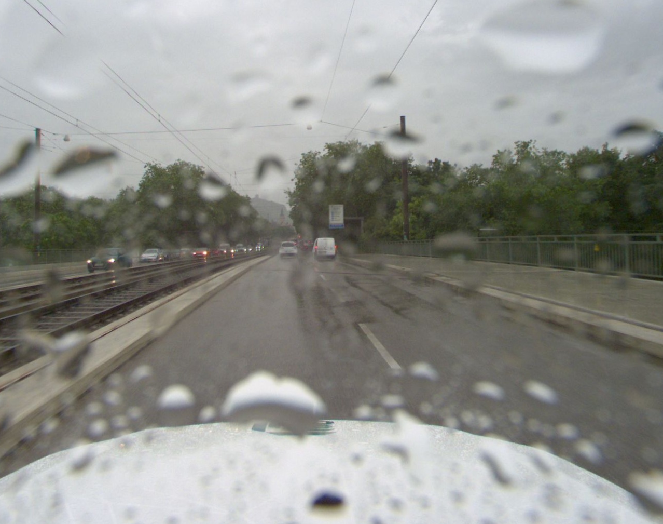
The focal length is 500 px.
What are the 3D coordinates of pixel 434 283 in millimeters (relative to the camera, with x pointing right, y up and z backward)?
(3135, -631, -16090)

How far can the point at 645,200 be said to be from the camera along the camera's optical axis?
50.8 m

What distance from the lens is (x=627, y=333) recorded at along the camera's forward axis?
7216 mm

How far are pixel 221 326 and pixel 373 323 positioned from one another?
2.52m

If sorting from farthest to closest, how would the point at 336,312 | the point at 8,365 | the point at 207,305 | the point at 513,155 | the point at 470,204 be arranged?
1. the point at 513,155
2. the point at 470,204
3. the point at 207,305
4. the point at 336,312
5. the point at 8,365

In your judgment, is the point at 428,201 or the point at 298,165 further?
the point at 298,165

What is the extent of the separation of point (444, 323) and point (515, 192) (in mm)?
43467

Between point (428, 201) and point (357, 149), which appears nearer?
point (428, 201)

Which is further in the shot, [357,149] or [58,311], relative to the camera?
[357,149]

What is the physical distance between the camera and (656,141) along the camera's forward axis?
56442 millimetres

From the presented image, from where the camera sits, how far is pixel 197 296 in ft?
36.9

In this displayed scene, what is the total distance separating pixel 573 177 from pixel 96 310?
54288 millimetres

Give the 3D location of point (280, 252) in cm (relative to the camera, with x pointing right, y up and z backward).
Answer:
(-506, 97, -4845)

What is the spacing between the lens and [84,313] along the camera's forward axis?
9826mm

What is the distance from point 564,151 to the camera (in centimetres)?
5684

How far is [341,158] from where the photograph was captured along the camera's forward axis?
220 ft

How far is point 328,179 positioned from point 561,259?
55.5 m

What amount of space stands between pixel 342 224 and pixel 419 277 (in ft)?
160

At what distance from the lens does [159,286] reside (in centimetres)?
1528

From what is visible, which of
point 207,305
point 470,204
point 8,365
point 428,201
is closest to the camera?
point 8,365

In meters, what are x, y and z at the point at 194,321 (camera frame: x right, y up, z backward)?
(-2.44, -1.03, -8.72)

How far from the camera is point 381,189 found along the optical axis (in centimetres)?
6565

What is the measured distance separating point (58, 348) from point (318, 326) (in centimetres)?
388
